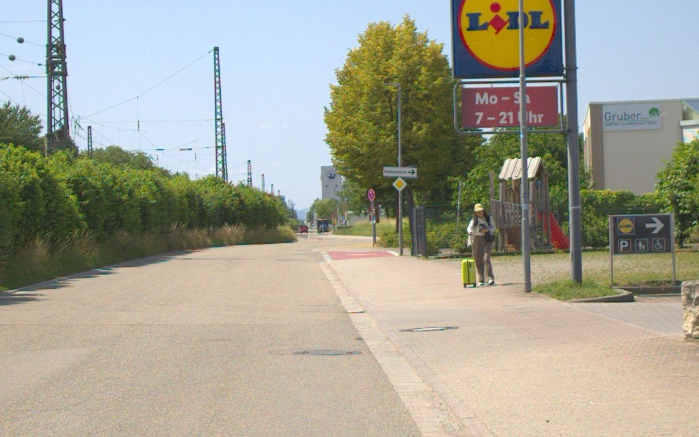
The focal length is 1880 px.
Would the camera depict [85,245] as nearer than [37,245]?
No

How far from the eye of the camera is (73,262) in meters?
50.7

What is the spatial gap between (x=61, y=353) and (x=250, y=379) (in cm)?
443

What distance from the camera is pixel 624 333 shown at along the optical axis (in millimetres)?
23615

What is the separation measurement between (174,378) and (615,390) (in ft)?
15.5

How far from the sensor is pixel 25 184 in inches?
1871

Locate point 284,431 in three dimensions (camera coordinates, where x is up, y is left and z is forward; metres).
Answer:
(-1.60, 0.49, 14.26)

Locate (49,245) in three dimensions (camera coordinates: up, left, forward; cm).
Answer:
(-72, 813, 5085)

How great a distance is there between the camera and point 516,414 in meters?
14.9

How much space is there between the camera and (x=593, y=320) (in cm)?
2643

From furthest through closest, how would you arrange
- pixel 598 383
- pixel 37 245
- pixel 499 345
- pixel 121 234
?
pixel 121 234 → pixel 37 245 → pixel 499 345 → pixel 598 383

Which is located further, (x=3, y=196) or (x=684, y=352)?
(x=3, y=196)

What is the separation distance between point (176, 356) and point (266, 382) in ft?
11.5

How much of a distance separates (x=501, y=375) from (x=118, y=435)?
5544 mm

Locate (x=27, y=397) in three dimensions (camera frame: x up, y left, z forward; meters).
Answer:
(-1.60, 2.90, 16.86)

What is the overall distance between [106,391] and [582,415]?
16.6 feet

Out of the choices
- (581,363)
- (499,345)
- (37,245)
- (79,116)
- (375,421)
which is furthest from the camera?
(79,116)

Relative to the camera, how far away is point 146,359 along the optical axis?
21529 mm

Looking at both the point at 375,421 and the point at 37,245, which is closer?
the point at 375,421

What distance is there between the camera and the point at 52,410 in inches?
621

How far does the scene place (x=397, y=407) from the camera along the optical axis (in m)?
16.0

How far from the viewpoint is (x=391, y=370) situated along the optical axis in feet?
65.9

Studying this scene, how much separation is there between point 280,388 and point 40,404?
8.54 ft
